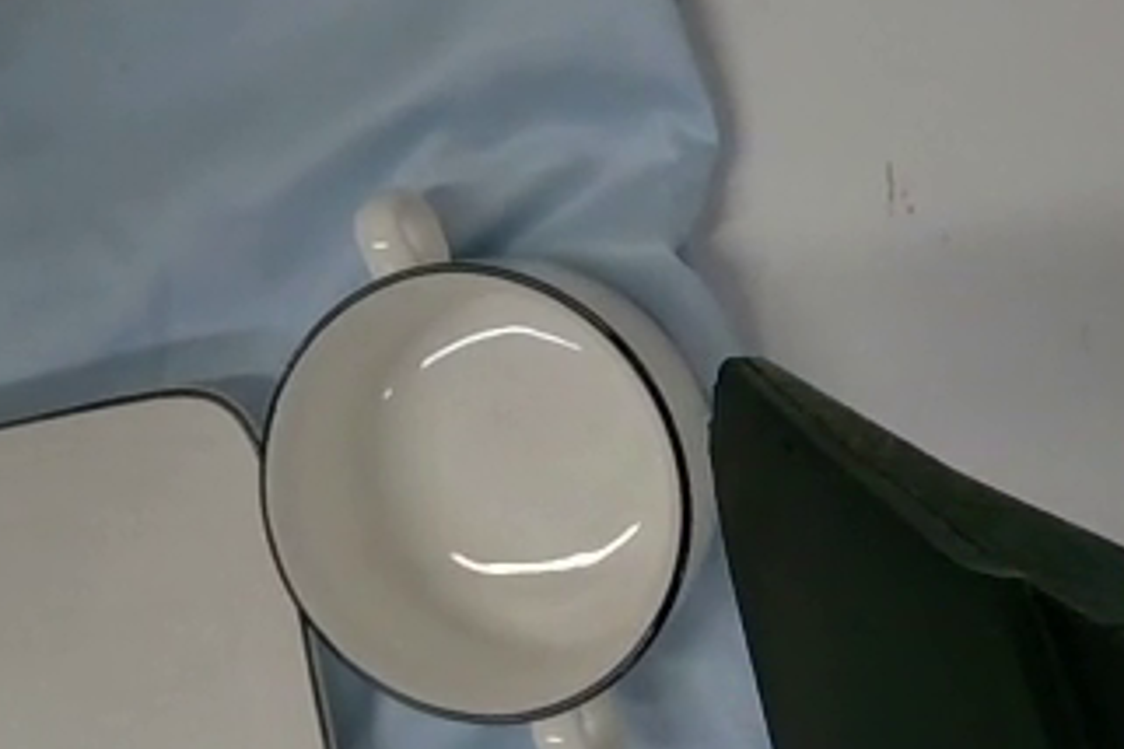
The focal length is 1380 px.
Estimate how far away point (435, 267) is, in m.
0.323
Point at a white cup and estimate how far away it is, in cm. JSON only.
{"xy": [484, 491], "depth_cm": 35.9}
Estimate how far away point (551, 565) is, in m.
0.352
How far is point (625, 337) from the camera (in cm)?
30.7
